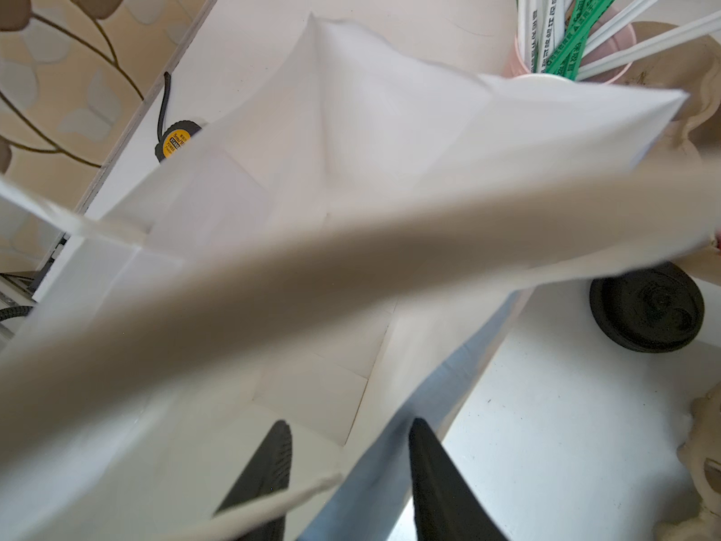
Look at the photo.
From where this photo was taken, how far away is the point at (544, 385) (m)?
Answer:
0.313 m
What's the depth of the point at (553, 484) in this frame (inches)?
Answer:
11.6 in
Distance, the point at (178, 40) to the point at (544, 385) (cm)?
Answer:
72.1 cm
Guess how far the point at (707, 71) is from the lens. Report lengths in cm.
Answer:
29.8 cm
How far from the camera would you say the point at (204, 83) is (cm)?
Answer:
43.5 cm
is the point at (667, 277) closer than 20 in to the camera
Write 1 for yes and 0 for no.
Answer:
1
